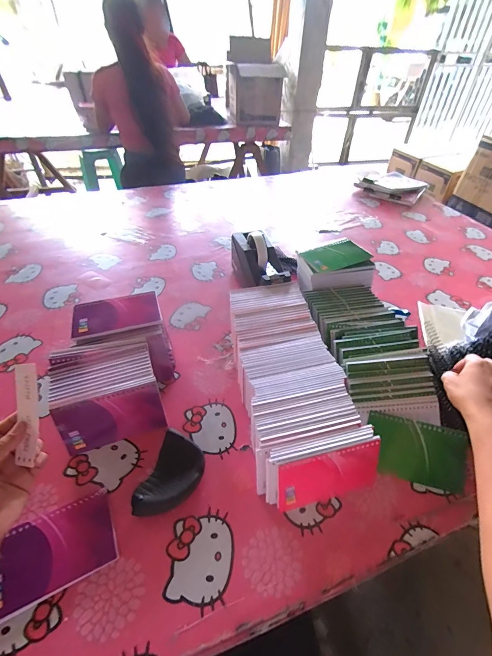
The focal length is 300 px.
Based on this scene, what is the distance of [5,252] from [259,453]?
847 millimetres

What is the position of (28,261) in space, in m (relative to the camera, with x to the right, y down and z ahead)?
(-0.532, -0.164, 0.745)

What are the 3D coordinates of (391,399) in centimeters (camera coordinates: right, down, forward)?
(20.7, 10.1, 43.3)

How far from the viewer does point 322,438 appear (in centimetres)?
36.5

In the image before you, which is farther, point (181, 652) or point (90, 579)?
point (90, 579)

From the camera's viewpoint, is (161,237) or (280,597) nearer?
(280,597)

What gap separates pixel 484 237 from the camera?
90.2 cm

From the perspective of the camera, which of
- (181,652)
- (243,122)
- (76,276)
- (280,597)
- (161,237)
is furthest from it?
(243,122)

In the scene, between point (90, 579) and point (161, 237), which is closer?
point (90, 579)

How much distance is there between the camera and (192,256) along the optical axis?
780 millimetres

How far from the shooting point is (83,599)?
12.34 inches

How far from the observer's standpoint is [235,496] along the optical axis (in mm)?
386

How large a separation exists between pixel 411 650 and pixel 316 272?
1.098 m

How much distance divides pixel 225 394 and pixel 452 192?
6.808 feet

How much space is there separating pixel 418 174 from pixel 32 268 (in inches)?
93.96

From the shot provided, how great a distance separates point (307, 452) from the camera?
1.162 ft

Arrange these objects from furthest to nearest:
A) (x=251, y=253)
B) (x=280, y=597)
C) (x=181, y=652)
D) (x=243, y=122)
(x=243, y=122) > (x=251, y=253) > (x=280, y=597) > (x=181, y=652)

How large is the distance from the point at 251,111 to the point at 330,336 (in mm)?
1912

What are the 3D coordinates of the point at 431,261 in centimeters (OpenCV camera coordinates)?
(48.4, -17.5, 79.5)

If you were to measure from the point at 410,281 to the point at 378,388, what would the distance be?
0.400m

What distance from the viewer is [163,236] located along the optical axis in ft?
2.864

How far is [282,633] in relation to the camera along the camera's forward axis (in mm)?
406

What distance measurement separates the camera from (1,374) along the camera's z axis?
0.513 meters
